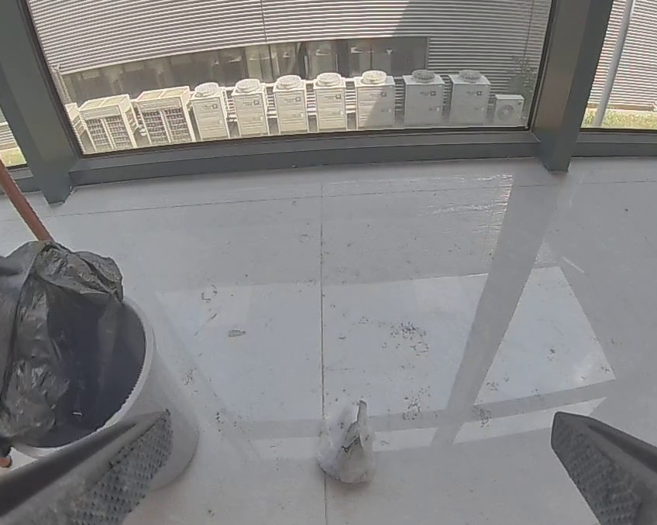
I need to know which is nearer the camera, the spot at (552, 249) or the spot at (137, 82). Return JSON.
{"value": "spot at (552, 249)"}

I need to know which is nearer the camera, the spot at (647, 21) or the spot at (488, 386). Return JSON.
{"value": "spot at (488, 386)"}

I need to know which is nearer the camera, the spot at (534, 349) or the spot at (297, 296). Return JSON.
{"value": "spot at (534, 349)"}

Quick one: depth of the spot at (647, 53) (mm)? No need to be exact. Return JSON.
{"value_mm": 850}

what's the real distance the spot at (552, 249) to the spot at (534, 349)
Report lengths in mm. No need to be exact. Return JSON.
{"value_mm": 268}

